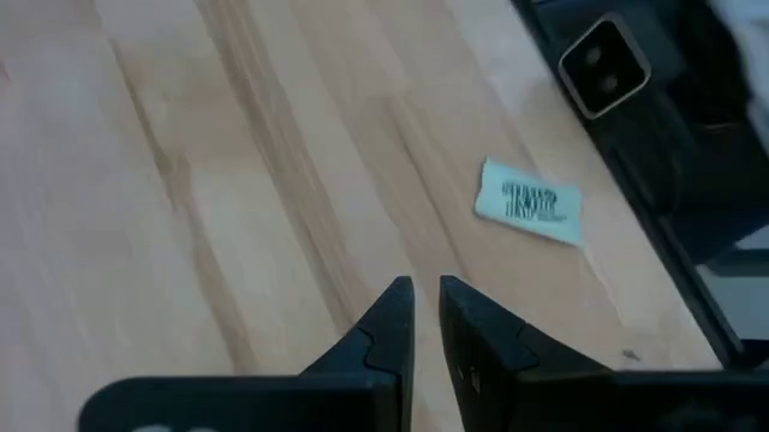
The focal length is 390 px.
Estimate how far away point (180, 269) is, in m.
0.181
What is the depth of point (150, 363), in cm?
16.8
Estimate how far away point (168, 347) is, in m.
0.171
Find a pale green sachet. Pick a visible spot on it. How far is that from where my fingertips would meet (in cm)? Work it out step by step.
Where the fingertips would meet: at (423, 287), depth ~ 11.0 cm
Pale green sachet: at (519, 202), depth ~ 21.9 cm
Forward = object depth - fingertip depth = 21.9 - 11.0 = 10.9 cm
Right of the fingertips ~ 6.4 cm
Down from the fingertips ~ -2.9 cm
Straight-line distance = sqrt(forward**2 + right**2 + down**2) = sqrt(10.9**2 + 6.4**2 + (-2.9)**2) = 13.0 cm
